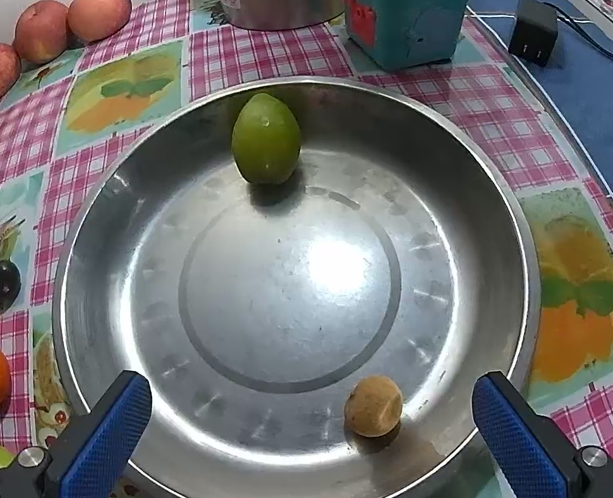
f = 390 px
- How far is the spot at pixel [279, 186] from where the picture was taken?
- Its depth is about 8.8 inches.
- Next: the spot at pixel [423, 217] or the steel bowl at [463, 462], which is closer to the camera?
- The steel bowl at [463, 462], by the look of it.
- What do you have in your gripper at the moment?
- I'm not holding or touching anything; the space between my blue fingers is empty.
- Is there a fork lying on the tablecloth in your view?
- No, there isn't.
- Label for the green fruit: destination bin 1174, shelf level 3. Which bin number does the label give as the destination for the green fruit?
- The label gives bin 1174 as the destination.
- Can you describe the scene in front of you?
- I see a wide, round metal pan with a green fruit near its far side and a small tan, roundish item near its close side. It sits on a pink checked tablecloth with printed fruit pictures, and there are reddish round items at the top left and a teal container at the top. My two blue gripper fingers are at the bottom corners.
